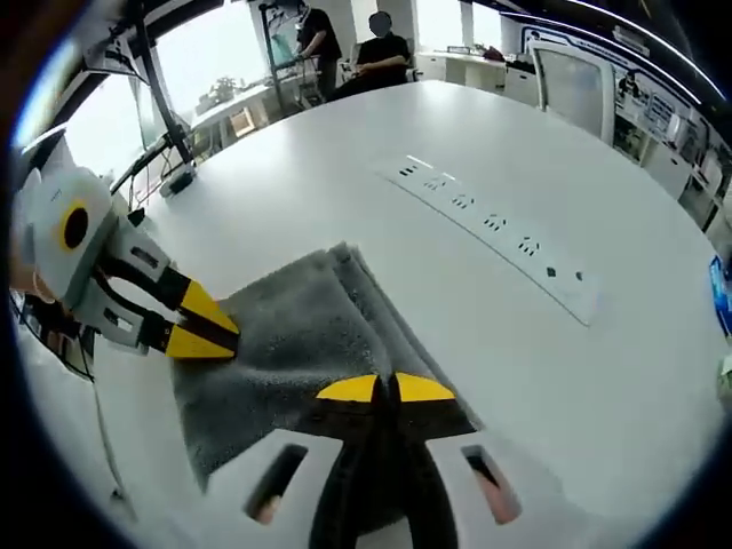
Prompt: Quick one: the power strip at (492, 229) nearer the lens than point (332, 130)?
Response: yes

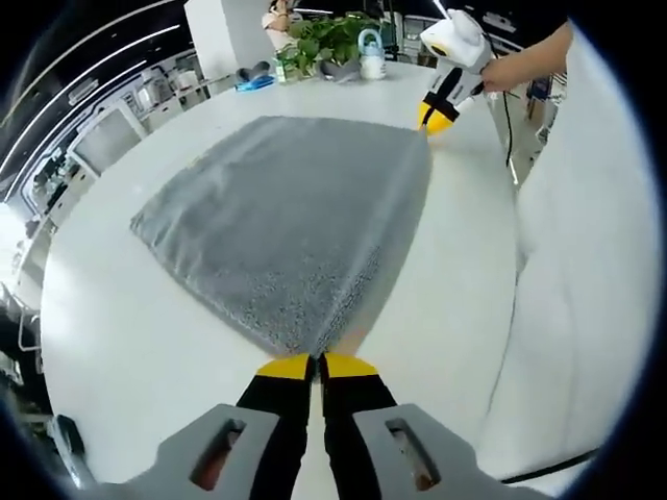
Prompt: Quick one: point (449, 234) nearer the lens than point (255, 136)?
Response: yes

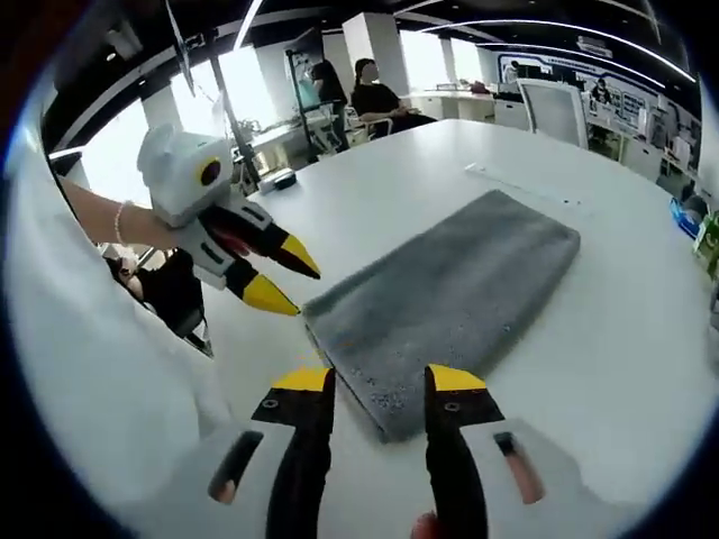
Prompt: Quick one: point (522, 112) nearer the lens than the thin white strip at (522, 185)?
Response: no

